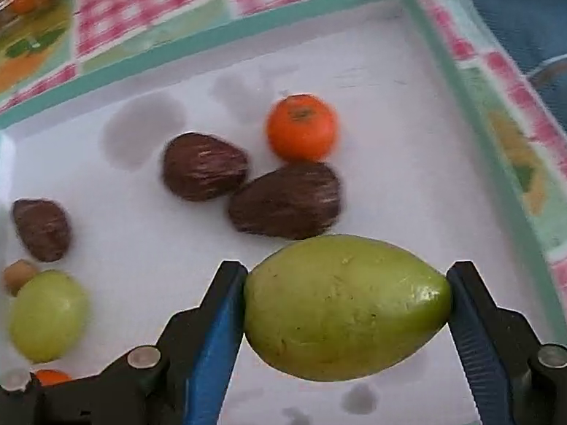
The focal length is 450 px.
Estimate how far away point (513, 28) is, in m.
0.260
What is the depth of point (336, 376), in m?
0.100
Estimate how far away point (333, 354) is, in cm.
9.6
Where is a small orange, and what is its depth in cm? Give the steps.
Pixel: (302, 125)
Opposite edges: (266, 127), (337, 127)
Span in pixels = 337 - 266 = 71 px
Real span: about 3.4 cm
Distance from the camera = focal length * real span / span in pixels = 450 * 3.4 / 71 = 21.5 cm
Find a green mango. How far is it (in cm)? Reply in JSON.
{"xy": [330, 305], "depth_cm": 9.6}
